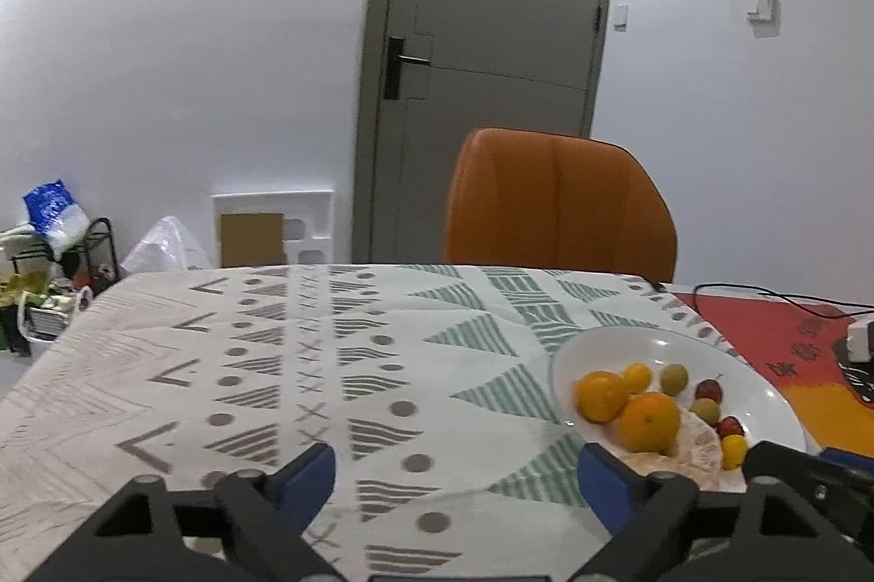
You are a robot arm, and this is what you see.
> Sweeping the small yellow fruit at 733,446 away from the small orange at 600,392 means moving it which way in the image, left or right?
right
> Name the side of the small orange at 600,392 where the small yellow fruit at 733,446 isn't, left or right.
left
